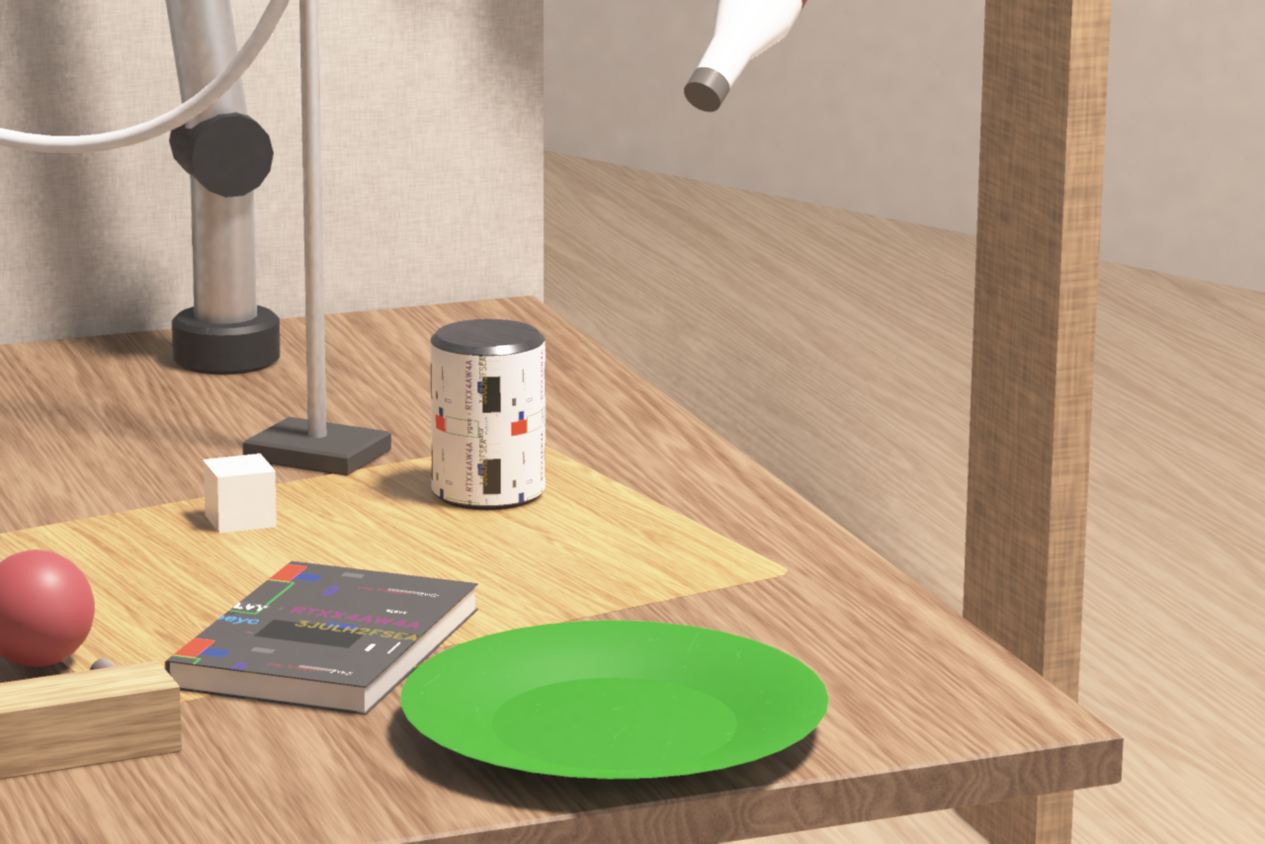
If you measured straight from the cube at pixel (239, 493) to the ball at pixel (42, 608) with a ruler, what would you get, in meters? Leave out the unit.
0.28
Estimate depth: the can at pixel (487, 414). Use meters. Leave out the unit.
2.33
Looking from the camera, how much further away is the cube at pixel (239, 493) than point (52, 722), in meters? Leave out the unit.
0.38
Between the book at pixel (323, 637) and point (836, 332), what's closest to the camera?
book at pixel (323, 637)
I'd like the distance from the camera to the ball at pixel (42, 608). Use meters. Leave out the unit.
2.04
Estimate how far the book at pixel (323, 637) lies from point (626, 717) in the physical scene. Use meters. Leave out the unit.
0.19
What's the distance from my viewpoint to point (54, 645), in meters? Leave out the unit.
2.05
